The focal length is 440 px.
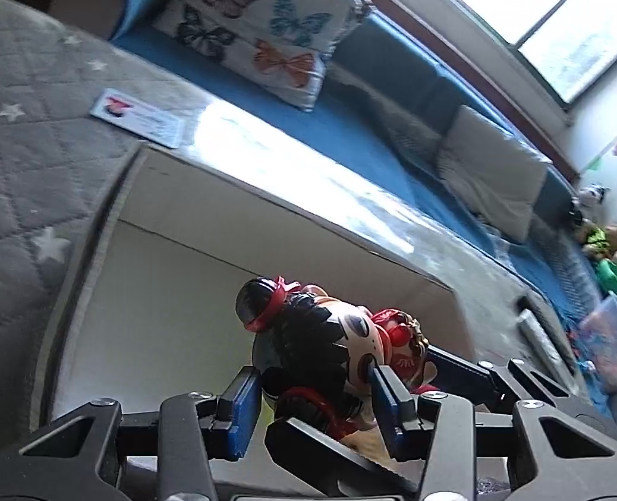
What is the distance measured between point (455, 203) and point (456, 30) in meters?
1.208

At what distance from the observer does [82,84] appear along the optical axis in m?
0.363

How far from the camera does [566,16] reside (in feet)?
7.450

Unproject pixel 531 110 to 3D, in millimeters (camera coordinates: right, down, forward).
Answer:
(1464, -945, 2569)

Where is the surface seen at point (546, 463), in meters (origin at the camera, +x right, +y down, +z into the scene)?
(0.042, 0.037, 0.063)

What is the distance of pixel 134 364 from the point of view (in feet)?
0.764

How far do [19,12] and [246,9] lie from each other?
108.5 centimetres

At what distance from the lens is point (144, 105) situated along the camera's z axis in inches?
15.70

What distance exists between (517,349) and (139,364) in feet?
1.662

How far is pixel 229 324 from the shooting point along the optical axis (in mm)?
294

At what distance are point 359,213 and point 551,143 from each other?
2511 mm

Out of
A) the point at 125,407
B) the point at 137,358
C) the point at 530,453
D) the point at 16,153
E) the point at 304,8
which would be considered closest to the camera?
the point at 530,453

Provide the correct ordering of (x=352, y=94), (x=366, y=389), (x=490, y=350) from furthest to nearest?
(x=352, y=94), (x=490, y=350), (x=366, y=389)

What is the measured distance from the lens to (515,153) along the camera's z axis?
1.871 metres

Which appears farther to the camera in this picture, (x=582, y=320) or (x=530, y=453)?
(x=582, y=320)

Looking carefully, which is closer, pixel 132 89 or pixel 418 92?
pixel 132 89

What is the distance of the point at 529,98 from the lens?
8.301ft

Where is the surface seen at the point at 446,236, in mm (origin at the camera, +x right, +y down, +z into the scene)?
(204, -22, 634)

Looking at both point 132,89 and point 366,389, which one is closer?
point 366,389

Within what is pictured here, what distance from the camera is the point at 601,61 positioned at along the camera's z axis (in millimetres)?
2447

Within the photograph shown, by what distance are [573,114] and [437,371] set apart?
320.2 cm

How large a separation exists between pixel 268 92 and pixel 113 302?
1277 millimetres

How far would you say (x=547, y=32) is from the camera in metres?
2.366
